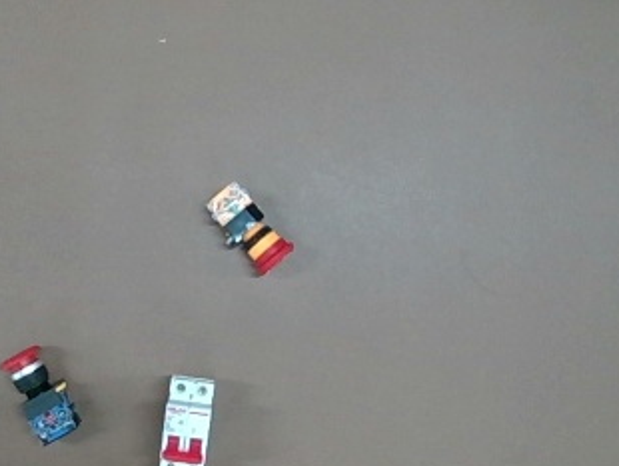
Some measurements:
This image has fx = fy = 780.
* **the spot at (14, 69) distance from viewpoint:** 65.2cm
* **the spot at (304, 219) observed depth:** 67.4cm
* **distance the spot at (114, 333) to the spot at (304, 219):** 19.1cm
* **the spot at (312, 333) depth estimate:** 66.9cm
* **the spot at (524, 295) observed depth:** 69.2cm
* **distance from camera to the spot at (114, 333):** 65.0cm
